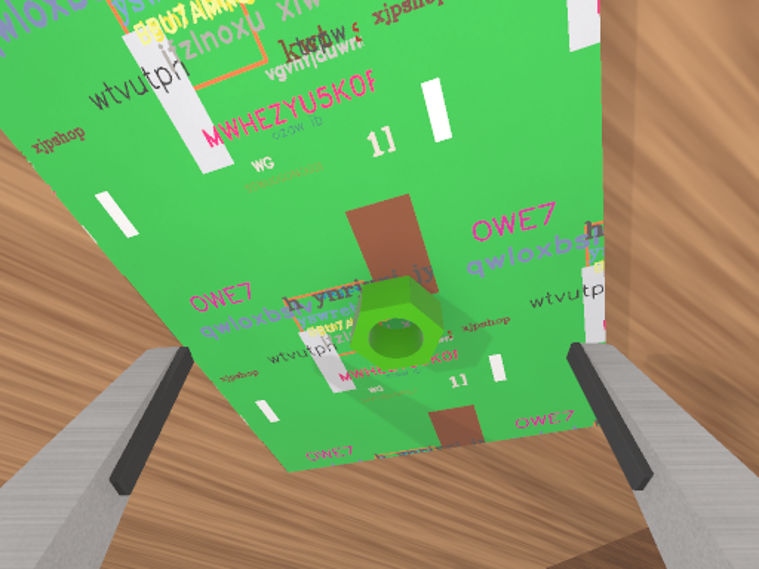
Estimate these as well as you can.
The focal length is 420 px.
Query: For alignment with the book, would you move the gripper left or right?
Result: left
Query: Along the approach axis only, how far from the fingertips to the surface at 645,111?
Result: approx. 3.2 centimeters
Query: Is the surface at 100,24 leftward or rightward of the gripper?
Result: left
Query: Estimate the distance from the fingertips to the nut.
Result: approx. 2.3 centimeters
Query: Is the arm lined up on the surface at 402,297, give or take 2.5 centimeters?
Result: yep
